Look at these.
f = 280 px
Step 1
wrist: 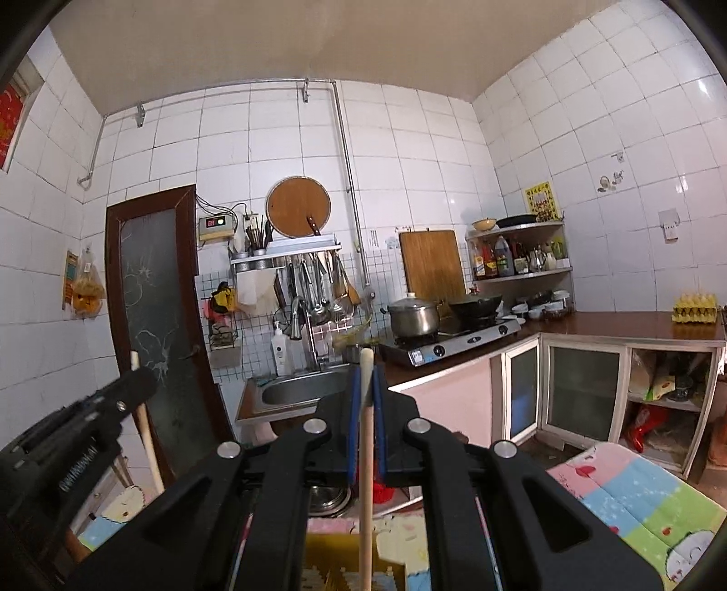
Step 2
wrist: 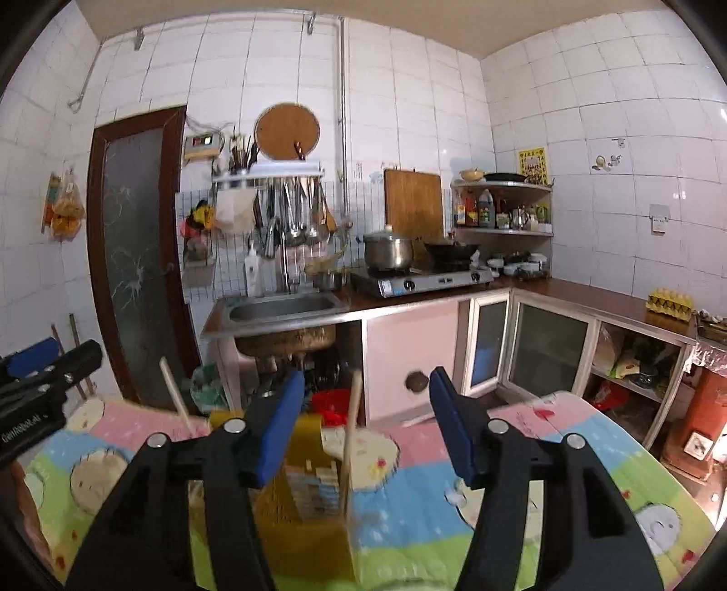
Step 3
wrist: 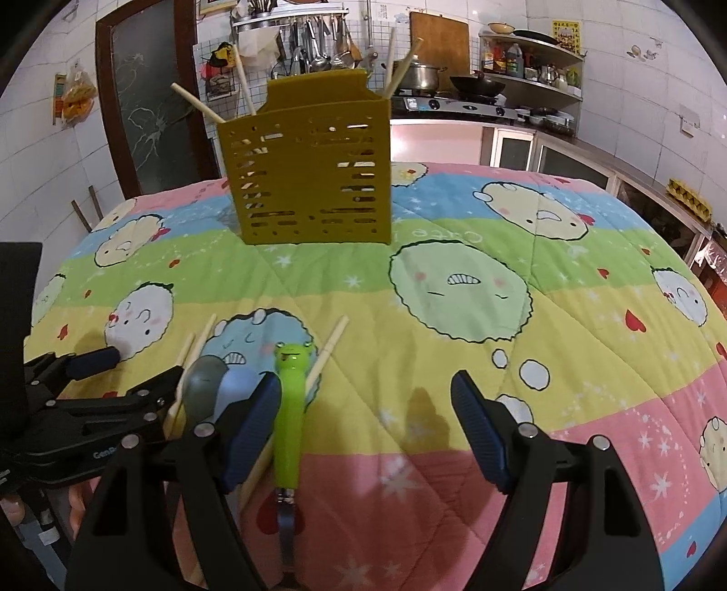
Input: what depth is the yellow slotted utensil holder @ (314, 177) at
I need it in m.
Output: 0.22 meters.
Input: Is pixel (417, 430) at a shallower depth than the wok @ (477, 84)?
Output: Yes.
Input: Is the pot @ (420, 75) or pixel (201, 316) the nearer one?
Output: Pixel (201, 316).
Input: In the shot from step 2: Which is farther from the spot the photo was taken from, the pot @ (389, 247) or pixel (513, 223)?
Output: Pixel (513, 223).
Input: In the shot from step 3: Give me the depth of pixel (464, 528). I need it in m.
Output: 0.09 meters.
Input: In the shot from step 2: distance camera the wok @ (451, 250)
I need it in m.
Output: 1.40 meters.
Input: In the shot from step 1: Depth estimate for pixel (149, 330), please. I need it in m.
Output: 1.22 meters.
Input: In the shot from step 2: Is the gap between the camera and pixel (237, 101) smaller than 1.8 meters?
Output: Yes.
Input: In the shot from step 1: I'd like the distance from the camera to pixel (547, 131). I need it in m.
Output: 1.44 meters.
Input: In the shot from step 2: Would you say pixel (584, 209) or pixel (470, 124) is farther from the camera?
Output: Pixel (470, 124).
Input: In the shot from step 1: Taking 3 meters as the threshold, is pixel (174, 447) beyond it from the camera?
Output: No.
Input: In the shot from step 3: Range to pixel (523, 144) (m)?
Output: 1.18 meters.
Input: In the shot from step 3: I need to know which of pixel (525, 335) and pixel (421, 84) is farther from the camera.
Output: Pixel (421, 84).
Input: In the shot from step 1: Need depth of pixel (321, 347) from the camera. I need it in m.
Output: 1.47 meters.
